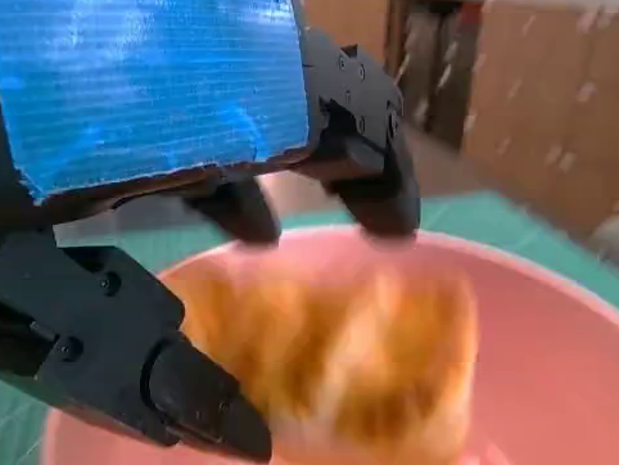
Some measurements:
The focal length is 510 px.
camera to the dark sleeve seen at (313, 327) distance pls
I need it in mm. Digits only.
not in the image
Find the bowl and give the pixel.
(618, 316)
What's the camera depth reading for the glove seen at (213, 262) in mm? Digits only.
not in view
